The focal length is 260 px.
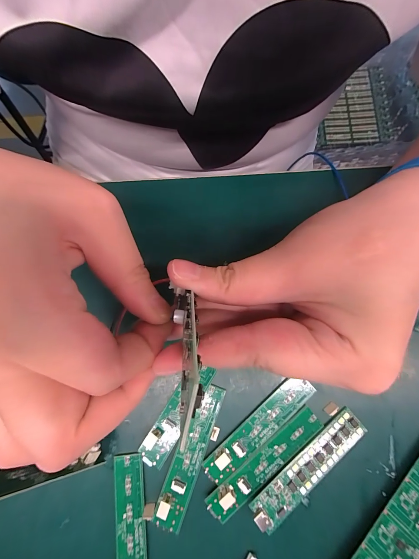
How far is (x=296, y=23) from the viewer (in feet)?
0.440

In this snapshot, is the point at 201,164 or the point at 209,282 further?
the point at 201,164

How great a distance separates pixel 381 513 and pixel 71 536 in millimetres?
183

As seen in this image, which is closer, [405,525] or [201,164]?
[405,525]

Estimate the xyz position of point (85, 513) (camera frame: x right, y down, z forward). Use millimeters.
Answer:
(-75, 142, 156)

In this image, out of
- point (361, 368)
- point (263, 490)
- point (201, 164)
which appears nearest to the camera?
point (361, 368)

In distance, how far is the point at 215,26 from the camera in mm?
143

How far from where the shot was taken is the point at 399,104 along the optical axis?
0.576m

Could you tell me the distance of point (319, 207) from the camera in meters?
0.203

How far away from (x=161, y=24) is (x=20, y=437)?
21.0 cm

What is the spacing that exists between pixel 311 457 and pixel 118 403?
131 millimetres

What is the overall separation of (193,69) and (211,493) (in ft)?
0.847

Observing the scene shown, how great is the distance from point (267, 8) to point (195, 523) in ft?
0.944

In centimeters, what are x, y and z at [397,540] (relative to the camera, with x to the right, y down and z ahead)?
(10.5, 14.6, 14.3)

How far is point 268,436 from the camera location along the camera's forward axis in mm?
160

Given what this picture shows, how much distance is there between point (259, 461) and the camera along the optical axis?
0.157 meters

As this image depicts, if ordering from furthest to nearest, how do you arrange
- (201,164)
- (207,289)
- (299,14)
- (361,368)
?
1. (201,164)
2. (299,14)
3. (207,289)
4. (361,368)

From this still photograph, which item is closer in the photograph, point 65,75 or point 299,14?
point 299,14

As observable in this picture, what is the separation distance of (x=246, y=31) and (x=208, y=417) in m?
0.226

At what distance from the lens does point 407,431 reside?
6.30 inches

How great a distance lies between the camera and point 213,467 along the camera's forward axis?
0.156 meters

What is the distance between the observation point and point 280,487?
15.1cm

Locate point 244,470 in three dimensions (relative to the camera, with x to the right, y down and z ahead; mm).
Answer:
(21, 116, 155)
